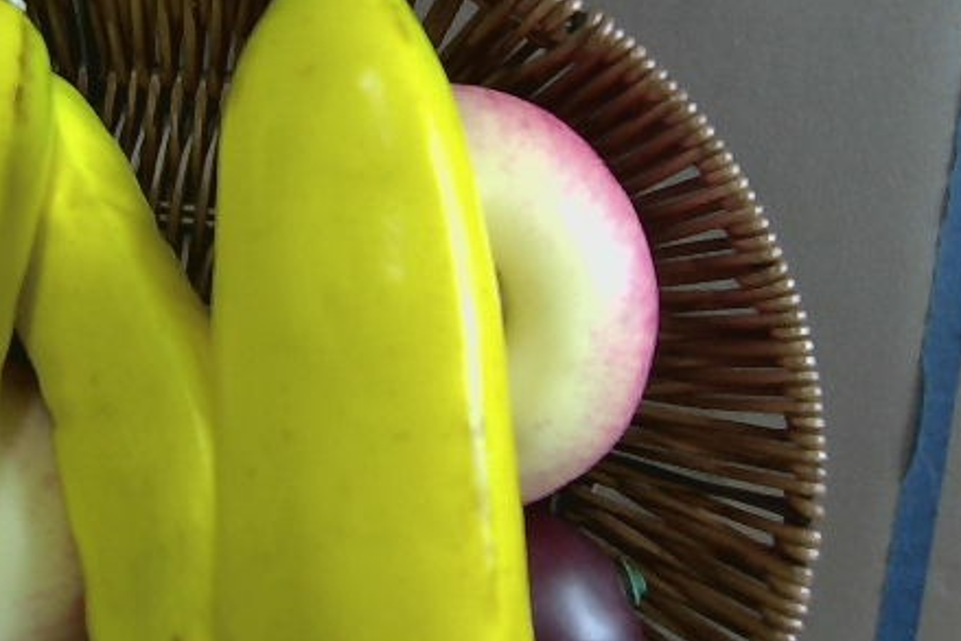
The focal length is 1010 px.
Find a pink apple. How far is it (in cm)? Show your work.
Position in the image: (572, 254)
Edges: (542, 107), (600, 455)
Apparent span = sqrt((600 - 542)^2 + (455 - 107)^2) = 353 px
Actual span ≈ 6.3 cm
Distance = focal length * actual span / apparent span = 1010 * 6.3 / 353 = 18.0 cm
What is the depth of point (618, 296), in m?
0.173
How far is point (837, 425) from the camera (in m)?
0.248
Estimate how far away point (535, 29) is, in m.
0.207
